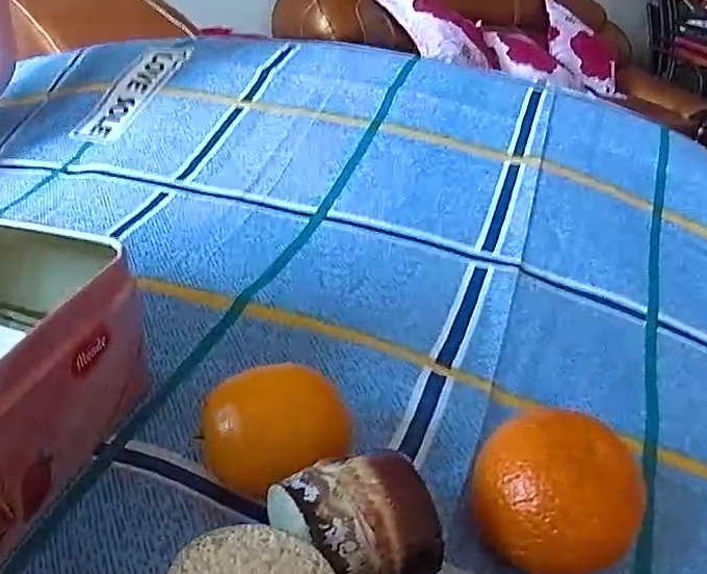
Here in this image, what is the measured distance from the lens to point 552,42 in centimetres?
269.7

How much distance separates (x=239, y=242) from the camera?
0.275 meters

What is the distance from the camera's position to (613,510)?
138 millimetres

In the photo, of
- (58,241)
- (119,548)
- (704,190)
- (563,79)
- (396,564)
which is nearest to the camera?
(396,564)

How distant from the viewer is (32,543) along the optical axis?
0.139 meters

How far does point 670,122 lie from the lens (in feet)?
8.913

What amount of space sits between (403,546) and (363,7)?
2.383 metres

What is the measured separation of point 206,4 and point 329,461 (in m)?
2.461

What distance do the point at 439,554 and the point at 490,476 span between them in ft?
0.093

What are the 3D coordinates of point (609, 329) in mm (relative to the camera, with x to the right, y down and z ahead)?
(105, 12, 247)

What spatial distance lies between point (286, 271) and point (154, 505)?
124 mm

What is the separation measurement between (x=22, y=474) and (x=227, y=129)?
249mm

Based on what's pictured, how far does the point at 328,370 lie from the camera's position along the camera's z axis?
0.207 m

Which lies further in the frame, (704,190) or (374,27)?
(374,27)

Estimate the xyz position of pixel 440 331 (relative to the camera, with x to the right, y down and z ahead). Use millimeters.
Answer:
(32, 16, 236)

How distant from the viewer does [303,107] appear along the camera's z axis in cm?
35.6

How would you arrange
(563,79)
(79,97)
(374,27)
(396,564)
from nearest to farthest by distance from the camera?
1. (396,564)
2. (79,97)
3. (374,27)
4. (563,79)

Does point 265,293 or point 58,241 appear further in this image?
point 265,293

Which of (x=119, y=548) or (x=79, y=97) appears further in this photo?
(x=79, y=97)

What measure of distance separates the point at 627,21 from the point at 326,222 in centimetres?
410.1

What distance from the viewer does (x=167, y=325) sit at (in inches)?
8.75

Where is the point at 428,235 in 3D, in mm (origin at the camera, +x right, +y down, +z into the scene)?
(34, -24, 286)

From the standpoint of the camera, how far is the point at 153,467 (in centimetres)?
16.6
